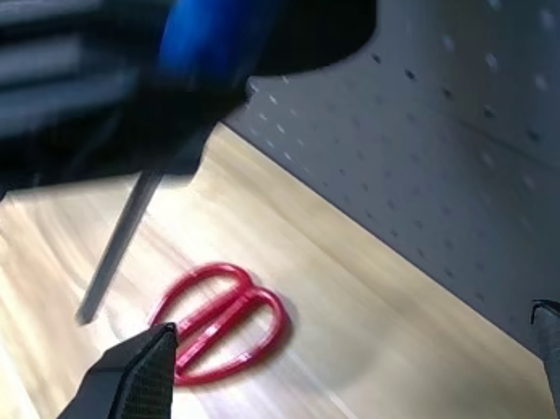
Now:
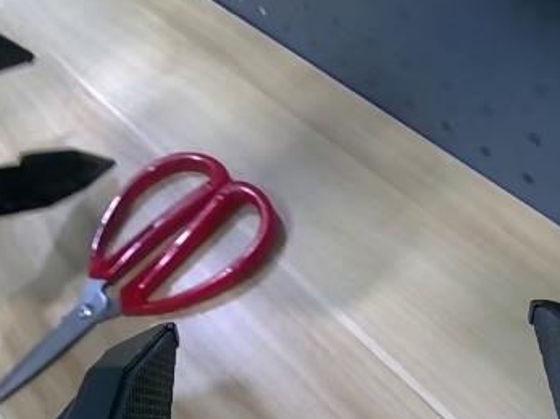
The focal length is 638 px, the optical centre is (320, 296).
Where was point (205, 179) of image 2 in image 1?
[234, 284]
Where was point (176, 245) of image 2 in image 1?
[207, 334]
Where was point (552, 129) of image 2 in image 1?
[492, 260]
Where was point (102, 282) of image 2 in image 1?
hidden
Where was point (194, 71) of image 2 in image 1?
[231, 199]
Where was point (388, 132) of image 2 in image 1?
[378, 254]
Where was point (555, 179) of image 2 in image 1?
[498, 297]
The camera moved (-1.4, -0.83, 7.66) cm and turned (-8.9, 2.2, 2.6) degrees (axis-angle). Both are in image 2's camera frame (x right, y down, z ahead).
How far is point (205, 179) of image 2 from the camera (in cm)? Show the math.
In image 1: (234, 284)
Lens distortion: small
Without the rotation = (234, 284) rotated by (8.9, -2.2, -2.6) degrees = (205, 188)
Parallax in y = 188 - 179 = 9 px, too small to triangulate
Estimated depth: about 30.4 cm
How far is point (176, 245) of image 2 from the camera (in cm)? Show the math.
In image 1: (207, 334)
Lens distortion: small
Without the rotation = (207, 334) rotated by (8.9, -2.2, -2.6) degrees = (181, 240)
Parallax in x = 181 - 176 = 5 px, too small to triangulate
Estimated depth: about 27.9 cm
